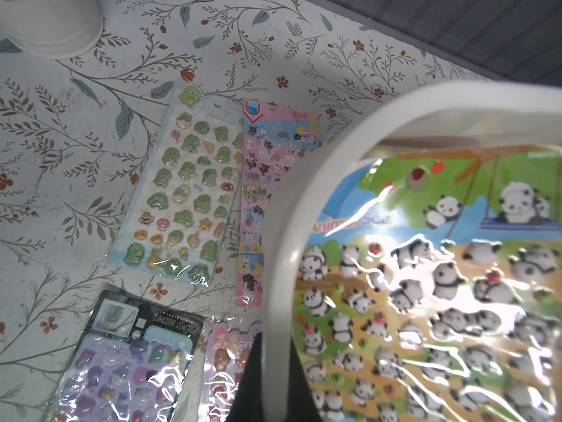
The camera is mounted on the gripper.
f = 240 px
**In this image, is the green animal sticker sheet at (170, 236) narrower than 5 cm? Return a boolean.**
false

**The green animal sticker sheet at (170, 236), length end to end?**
Maybe 18.8 cm.

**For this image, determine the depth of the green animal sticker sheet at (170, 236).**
That's 23.3 cm.

